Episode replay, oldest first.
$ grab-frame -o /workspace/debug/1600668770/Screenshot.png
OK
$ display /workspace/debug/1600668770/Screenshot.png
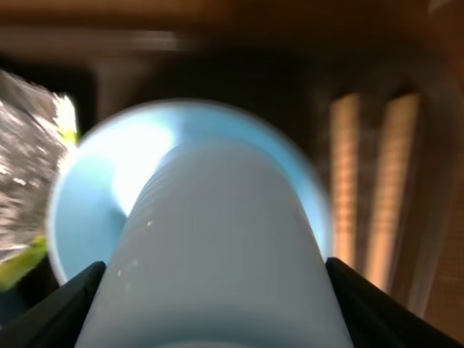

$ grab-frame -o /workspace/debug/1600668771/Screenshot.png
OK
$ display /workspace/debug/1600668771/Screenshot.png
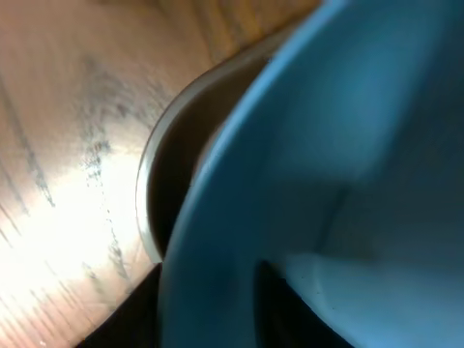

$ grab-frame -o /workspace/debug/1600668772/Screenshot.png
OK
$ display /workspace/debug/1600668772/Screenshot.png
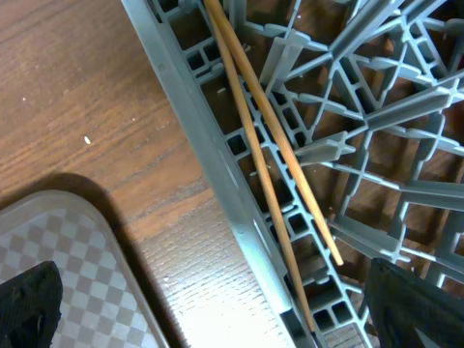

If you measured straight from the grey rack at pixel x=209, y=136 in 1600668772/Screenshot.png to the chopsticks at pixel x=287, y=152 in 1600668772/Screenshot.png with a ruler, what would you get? around 8.1 centimeters
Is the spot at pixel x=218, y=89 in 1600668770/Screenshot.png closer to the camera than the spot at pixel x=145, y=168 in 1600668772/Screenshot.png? yes
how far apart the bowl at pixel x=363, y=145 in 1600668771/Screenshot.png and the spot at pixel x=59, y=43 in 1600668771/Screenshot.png around 10.3 centimeters
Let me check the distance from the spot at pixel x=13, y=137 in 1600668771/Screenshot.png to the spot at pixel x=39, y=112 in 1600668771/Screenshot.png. around 1.5 centimeters
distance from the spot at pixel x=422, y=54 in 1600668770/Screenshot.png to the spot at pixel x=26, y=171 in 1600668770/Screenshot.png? around 21.0 centimeters
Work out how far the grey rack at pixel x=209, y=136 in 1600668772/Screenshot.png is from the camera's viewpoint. around 13.9 centimeters
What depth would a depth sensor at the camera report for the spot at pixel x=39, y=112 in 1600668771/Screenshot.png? around 10.7 centimeters
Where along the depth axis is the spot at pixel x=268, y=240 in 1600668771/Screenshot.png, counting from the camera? around 10.1 centimeters
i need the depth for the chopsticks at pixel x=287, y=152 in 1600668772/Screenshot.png around 20.5 centimeters
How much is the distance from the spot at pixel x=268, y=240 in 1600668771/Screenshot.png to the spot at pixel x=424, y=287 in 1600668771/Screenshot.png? around 5.9 centimeters
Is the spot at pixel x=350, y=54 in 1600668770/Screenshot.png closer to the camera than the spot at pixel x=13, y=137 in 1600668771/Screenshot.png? no
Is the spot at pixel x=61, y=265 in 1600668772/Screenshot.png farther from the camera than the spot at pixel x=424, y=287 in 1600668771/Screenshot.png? yes
